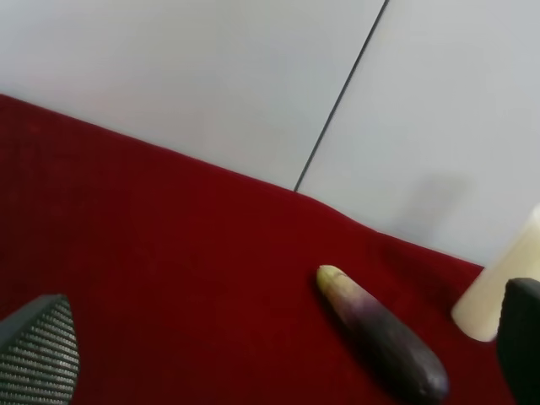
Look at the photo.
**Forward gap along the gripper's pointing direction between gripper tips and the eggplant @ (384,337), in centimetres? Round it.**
Approx. 26 cm.

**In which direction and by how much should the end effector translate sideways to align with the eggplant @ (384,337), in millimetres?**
Roughly 94 mm to the right.

